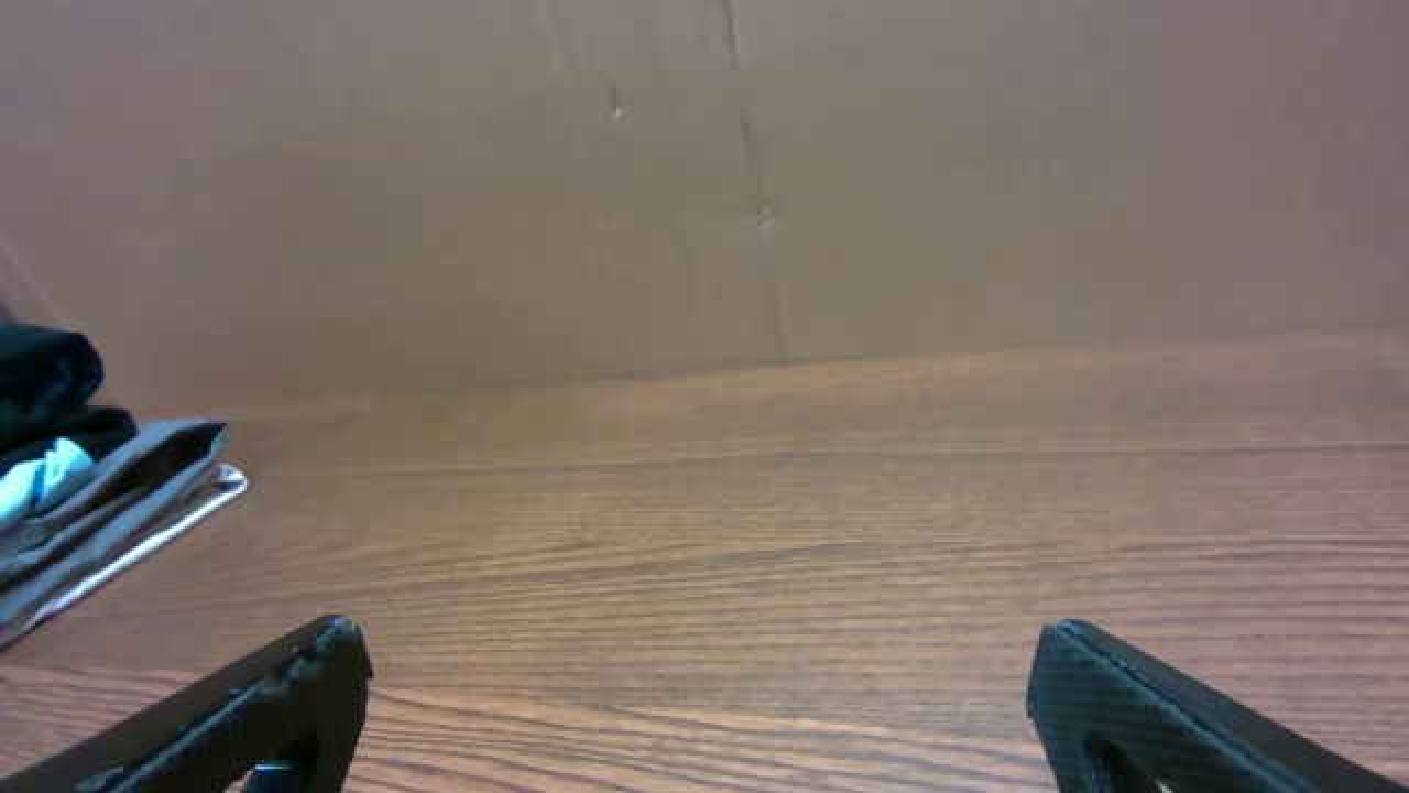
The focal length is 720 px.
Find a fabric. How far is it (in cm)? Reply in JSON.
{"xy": [67, 542], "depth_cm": 49.4}
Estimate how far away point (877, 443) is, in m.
0.495
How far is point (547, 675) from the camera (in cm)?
35.4
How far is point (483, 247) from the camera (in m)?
0.651
